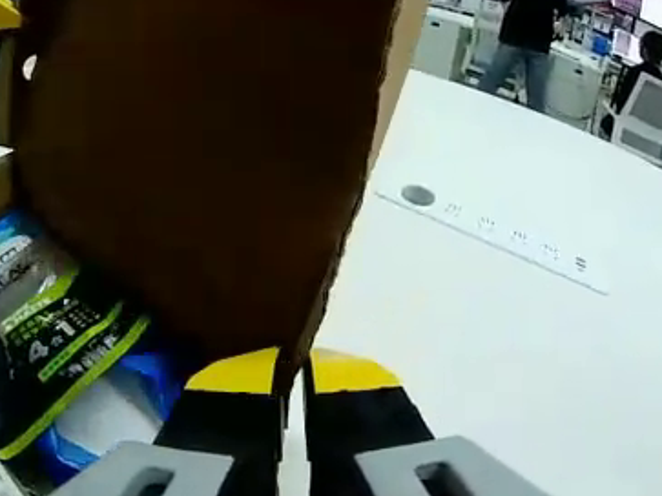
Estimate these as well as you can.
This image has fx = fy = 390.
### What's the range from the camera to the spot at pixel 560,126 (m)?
0.741 m.

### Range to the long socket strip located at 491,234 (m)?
Somewhere near 0.397 m.

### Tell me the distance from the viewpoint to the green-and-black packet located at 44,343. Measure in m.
0.162 m.

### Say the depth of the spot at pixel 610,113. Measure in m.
It's roughly 1.870 m from the lens.

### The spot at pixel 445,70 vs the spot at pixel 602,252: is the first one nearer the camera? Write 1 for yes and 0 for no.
0

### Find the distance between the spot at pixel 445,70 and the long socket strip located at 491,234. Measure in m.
My estimate is 2.746 m.

